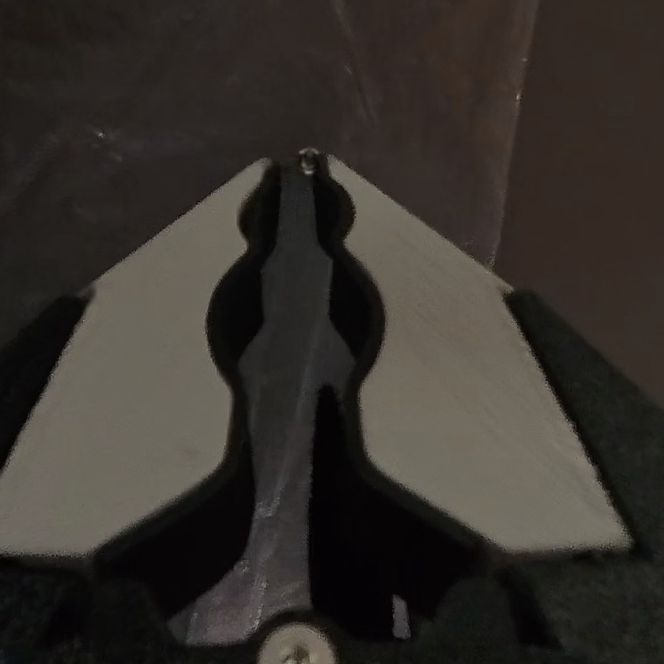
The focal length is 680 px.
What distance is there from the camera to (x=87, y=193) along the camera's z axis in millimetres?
157

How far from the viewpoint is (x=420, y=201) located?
15.8 cm

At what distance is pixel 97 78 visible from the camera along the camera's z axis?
14.7cm

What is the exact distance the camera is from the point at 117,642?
6.0cm

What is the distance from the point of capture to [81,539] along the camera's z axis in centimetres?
6.7

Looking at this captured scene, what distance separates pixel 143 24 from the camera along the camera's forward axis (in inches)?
5.64

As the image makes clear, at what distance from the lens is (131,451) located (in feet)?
0.246

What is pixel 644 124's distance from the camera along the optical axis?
0.498ft

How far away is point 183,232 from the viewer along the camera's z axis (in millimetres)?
106
